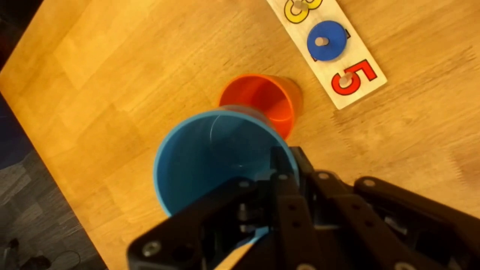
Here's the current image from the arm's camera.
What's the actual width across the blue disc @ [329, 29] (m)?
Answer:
0.037
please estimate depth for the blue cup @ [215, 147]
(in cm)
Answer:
21.8
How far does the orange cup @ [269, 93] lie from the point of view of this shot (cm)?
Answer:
31.5
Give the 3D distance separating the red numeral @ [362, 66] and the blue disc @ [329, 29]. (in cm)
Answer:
4.9
